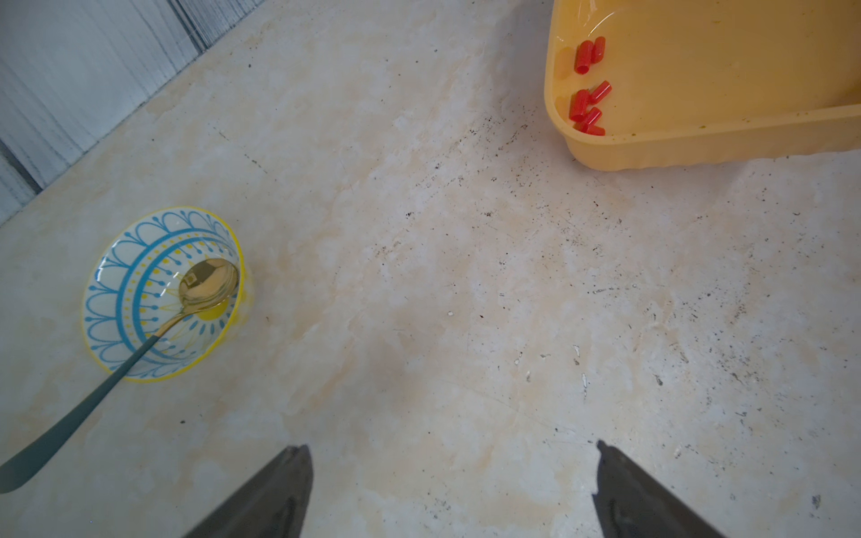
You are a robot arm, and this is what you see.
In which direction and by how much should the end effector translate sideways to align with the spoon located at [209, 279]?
Left: 18.6 centimeters

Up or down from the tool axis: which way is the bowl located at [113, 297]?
Down

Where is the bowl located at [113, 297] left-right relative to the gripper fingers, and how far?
Left: 24.6 centimeters

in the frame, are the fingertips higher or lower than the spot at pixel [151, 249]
Lower

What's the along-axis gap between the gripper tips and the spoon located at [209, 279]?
15.5 centimeters

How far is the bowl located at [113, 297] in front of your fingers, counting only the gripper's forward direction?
13.5 centimeters

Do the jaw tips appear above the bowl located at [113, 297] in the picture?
No

